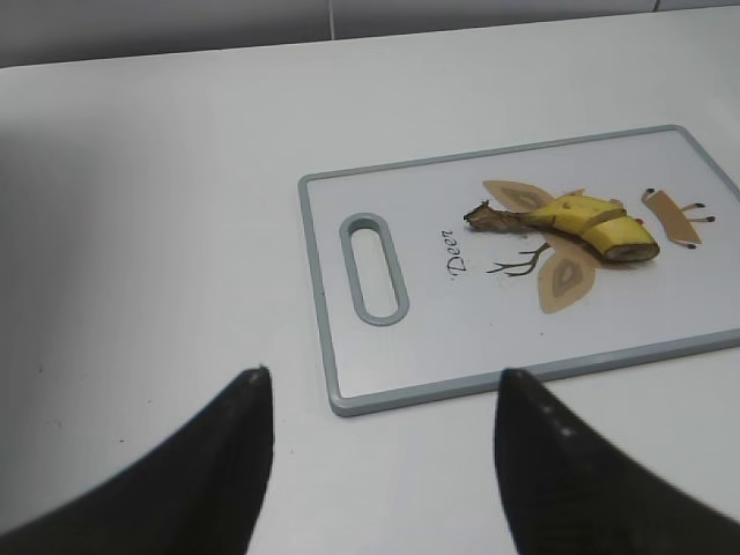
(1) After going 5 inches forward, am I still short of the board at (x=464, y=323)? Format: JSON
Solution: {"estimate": true}
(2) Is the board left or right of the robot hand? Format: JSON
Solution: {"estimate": "right"}
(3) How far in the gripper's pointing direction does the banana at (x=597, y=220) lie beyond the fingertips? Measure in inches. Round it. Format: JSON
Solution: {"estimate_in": 12}
